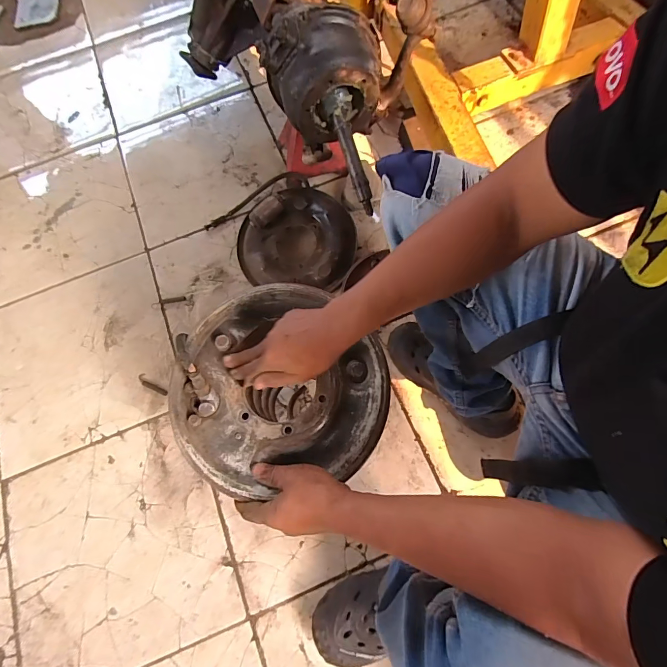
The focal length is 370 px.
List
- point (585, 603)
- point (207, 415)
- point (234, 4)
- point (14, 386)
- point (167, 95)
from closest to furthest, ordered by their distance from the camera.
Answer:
point (585, 603) < point (207, 415) < point (234, 4) < point (14, 386) < point (167, 95)

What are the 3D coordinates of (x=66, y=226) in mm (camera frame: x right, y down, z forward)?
(-672, -272, 929)

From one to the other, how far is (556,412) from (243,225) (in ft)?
2.509

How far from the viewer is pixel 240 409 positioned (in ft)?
1.542

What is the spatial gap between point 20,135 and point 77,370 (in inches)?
29.44

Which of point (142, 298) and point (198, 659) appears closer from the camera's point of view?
point (198, 659)

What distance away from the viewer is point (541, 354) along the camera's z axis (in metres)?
0.430

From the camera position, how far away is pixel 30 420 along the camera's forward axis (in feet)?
2.575

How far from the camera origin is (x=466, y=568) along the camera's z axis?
312 mm

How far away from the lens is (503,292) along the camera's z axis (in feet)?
1.484

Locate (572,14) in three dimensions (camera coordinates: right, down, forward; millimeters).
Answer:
(475, -635, 733)

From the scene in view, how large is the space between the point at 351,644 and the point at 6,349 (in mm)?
920

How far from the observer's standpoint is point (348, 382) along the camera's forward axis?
489mm

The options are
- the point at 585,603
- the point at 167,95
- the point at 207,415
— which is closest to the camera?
the point at 585,603

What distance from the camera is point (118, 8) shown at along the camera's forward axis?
1.233 metres

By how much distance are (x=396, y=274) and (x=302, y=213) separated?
21.90 inches

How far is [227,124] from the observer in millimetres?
1017

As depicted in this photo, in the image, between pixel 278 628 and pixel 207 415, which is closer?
pixel 207 415

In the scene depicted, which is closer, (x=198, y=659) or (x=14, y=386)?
(x=198, y=659)

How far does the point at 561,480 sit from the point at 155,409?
2.372ft

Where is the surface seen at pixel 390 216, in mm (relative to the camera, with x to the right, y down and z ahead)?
(76, -157, 495)

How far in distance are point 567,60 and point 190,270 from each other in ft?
3.152

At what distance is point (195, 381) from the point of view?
0.446 m
